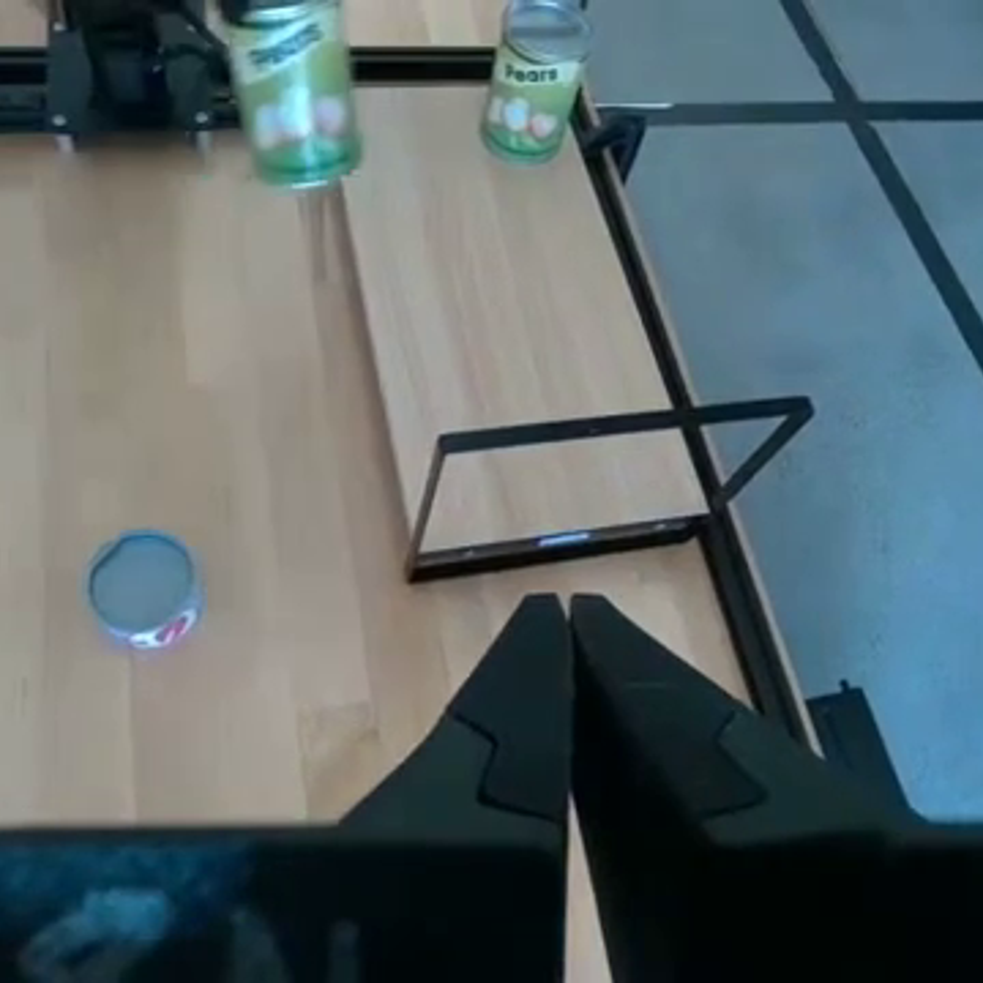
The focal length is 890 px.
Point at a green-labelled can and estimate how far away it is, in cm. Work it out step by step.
Location: (301, 110)
Opposite edges: (237, 97), (351, 82)
Apparent size = √((351 - 237)² + (97 - 82)²) = 115 px
Real size ≈ 6.4 cm
Depth = focal length × real size / apparent size = 890 × 6.4 / 115 = 49.5 cm
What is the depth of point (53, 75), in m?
0.687
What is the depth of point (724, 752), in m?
0.066
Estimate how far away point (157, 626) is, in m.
0.512
